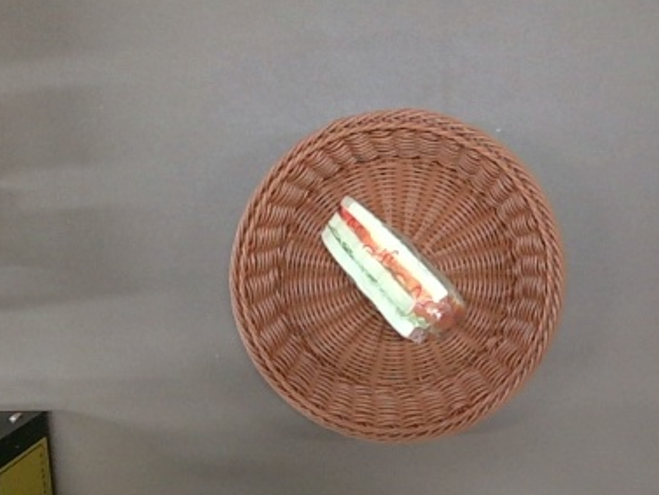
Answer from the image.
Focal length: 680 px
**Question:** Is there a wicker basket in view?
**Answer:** Yes.

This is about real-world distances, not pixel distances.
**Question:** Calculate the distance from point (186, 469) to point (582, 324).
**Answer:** 400 millimetres.

